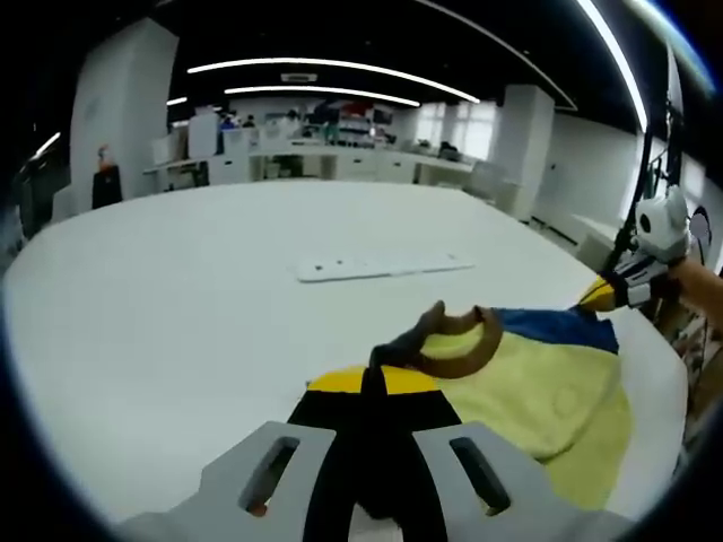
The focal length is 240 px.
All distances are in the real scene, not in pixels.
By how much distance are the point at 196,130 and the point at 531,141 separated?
4703 millimetres

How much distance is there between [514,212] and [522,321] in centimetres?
435.0

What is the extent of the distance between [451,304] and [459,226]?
0.32 m

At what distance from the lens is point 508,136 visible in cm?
343.2

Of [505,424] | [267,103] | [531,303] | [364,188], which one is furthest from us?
[267,103]

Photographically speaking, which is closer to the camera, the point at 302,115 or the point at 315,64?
the point at 315,64

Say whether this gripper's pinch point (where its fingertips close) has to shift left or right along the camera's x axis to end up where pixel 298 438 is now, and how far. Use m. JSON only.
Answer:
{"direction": "left", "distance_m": 0.019}

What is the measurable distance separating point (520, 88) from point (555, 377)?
497.8cm

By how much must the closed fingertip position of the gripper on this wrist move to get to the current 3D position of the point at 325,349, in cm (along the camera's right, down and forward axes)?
(-3.9, 2.7, 8.3)

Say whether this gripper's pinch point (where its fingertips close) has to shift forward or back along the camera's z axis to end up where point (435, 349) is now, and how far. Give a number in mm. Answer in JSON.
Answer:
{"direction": "forward", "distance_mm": 73}

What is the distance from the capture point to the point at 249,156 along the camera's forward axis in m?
1.70

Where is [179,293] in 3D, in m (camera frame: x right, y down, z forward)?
(-0.242, 0.035, 0.229)

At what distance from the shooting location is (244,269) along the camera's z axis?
29.6cm

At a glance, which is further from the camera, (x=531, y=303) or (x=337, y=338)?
(x=531, y=303)

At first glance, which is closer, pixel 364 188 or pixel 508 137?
pixel 364 188

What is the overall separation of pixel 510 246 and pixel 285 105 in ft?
22.39

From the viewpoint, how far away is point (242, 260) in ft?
1.03

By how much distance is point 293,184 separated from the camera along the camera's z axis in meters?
0.74

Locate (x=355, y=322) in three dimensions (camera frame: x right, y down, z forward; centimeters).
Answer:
(-1.6, 5.9, 24.3)

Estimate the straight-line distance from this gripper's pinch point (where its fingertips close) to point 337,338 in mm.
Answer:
103

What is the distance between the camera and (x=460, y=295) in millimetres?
306

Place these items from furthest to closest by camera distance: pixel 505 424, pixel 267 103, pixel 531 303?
pixel 267 103 > pixel 531 303 > pixel 505 424

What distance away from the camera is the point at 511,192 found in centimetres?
355.4

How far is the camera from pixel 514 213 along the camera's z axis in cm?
370.0

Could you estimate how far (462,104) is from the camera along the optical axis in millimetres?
4773

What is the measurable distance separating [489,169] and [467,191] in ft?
1.09

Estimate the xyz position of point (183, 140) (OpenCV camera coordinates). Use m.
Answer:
(-1.714, -1.137, 1.458)
